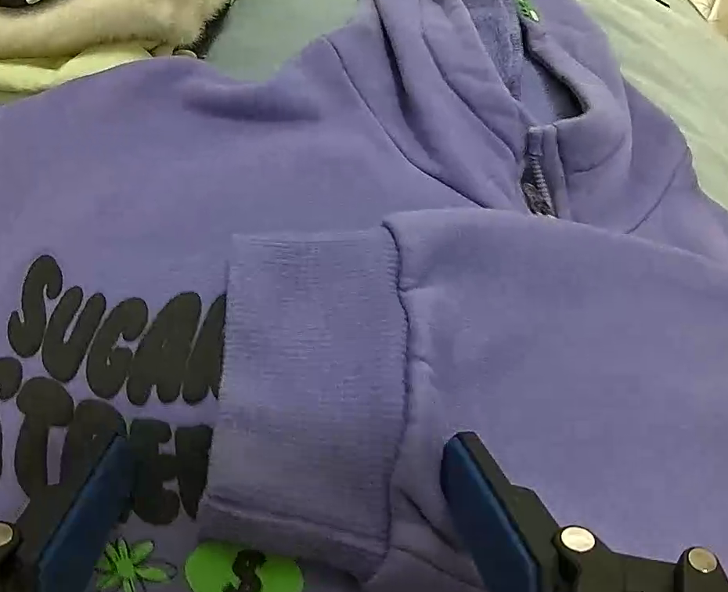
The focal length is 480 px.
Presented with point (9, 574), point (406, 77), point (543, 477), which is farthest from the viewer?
point (406, 77)

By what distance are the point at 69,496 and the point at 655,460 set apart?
6.45 inches

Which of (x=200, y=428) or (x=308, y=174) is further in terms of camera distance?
(x=308, y=174)

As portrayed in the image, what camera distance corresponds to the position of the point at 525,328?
140mm

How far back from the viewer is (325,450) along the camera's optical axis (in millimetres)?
112

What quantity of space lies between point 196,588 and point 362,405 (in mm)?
61

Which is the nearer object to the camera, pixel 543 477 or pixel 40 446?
pixel 40 446

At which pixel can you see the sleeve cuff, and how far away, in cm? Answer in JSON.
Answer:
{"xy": [309, 388], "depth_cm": 11.8}

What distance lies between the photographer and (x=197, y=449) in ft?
0.371

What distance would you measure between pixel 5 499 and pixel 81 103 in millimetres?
149

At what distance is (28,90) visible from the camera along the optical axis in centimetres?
16.9

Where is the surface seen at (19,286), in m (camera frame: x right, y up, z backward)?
(-0.104, 0.004, -0.120)

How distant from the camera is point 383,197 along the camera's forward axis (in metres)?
0.169

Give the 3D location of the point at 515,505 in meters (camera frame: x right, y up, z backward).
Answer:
(0.031, -0.040, -0.085)

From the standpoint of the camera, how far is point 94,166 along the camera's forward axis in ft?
0.484

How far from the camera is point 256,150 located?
6.61 inches

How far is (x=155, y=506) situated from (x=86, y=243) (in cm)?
8.5

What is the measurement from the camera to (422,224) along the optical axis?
147 millimetres
